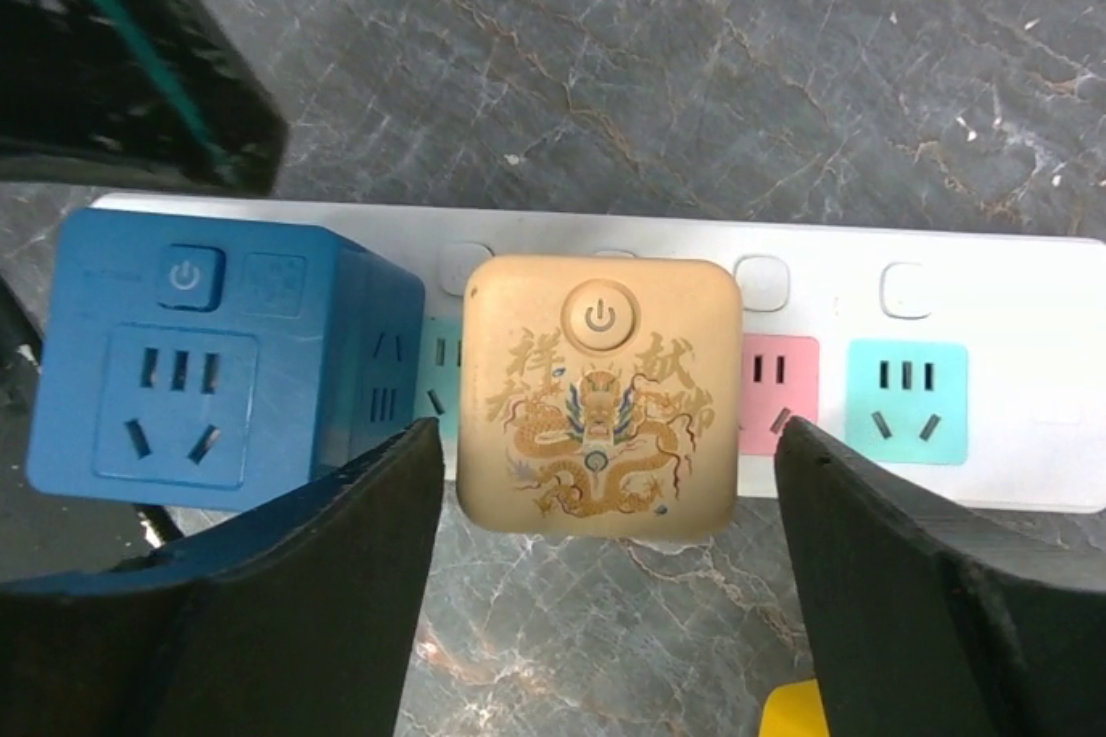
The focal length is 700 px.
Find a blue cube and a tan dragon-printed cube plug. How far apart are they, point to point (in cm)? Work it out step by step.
Blue cube: at (179, 375), depth ≈ 13.8 cm
Tan dragon-printed cube plug: at (598, 391), depth ≈ 13.6 cm
Difference across the image ≈ 8.4 cm
Depth difference = 13.8 - 13.6 = 0.2 cm
Total distance = sqrt(difference across the image^2 + depth difference^2) = sqrt(8.4^2 + 0.2^2) = 8.4 cm
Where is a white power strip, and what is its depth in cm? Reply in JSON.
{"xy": [1000, 335], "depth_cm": 19.4}
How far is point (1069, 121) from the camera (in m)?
0.229
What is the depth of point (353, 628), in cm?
9.8
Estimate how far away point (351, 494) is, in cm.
10.0
